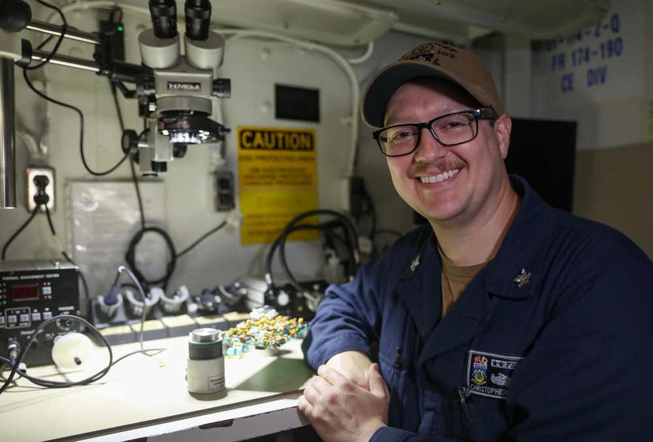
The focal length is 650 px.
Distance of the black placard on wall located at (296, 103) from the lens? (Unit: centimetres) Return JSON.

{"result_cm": 161.5}

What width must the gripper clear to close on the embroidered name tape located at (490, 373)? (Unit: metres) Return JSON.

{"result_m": 0.085}

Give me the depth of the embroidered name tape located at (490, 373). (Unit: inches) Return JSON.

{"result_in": 36.5}

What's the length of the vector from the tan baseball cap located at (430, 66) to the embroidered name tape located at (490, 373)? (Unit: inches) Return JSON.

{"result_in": 18.5}

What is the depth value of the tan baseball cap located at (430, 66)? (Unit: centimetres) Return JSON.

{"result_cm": 100.6}

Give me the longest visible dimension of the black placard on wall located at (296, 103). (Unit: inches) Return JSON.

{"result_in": 4.4}

